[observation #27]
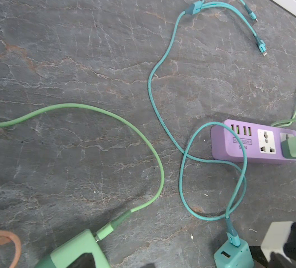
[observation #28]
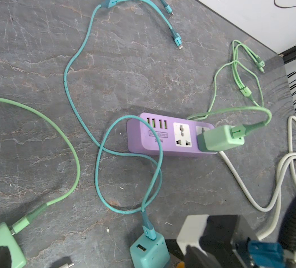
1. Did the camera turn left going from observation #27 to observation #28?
no
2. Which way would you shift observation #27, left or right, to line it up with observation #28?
left
